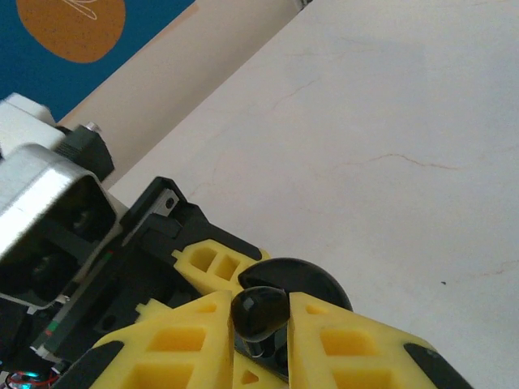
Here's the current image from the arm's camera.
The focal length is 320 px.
Prompt: Is the width of the tiny black stubby earbud at (258, 313) above 3 cm? Reply YES or NO.
Response: NO.

Prompt: distance camera the tiny black stubby earbud at (258, 313)
I need it in centimetres. Just the number.
Response: 8.3

